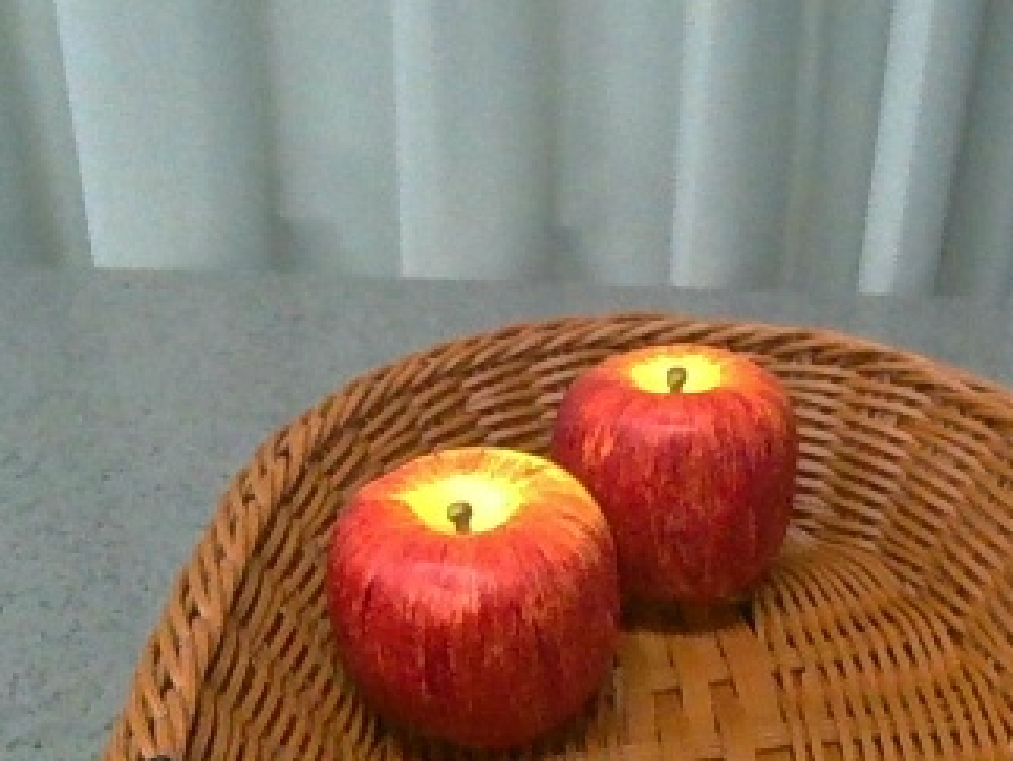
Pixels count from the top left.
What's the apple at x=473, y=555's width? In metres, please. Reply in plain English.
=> The true width of the apple at x=473, y=555 is 0.067 m.
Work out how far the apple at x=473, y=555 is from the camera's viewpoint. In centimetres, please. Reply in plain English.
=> The range from the camera to the apple at x=473, y=555 is 28.1 cm.
